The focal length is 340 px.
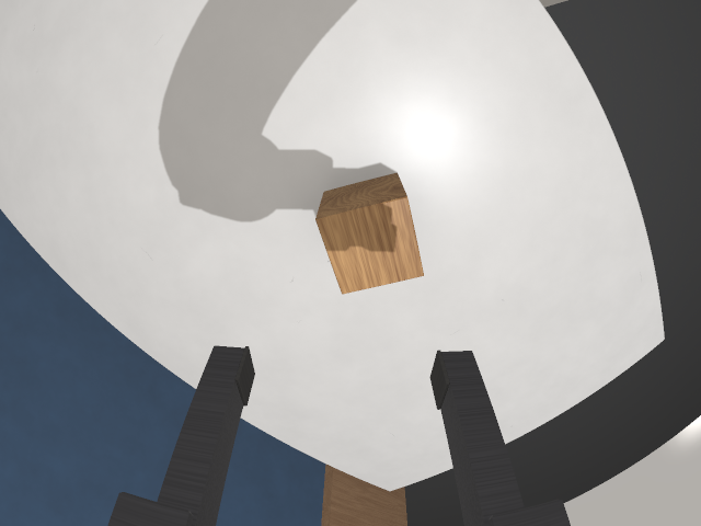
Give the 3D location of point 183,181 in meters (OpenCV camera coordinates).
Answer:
(-0.139, -0.068, 0.254)

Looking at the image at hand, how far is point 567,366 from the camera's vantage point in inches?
14.12

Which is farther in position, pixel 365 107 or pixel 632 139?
pixel 632 139

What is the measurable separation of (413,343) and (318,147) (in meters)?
0.211

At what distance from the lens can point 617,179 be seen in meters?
0.240

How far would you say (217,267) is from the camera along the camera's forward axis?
11.63 inches

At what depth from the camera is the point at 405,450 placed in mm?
447

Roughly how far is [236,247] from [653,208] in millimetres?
1604

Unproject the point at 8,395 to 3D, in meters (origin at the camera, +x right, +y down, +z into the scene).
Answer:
(-0.491, 0.189, 0.283)

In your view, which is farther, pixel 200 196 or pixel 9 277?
pixel 9 277

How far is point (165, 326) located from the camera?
1.098 ft

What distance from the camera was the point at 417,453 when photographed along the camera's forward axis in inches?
17.76

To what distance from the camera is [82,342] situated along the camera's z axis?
44.4 cm

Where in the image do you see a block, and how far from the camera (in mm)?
(369,233), 212 mm

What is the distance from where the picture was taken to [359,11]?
19.0cm

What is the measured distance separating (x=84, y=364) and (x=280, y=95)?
0.527 metres

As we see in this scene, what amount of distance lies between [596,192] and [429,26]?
20.3cm

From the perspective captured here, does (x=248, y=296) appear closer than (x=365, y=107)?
No
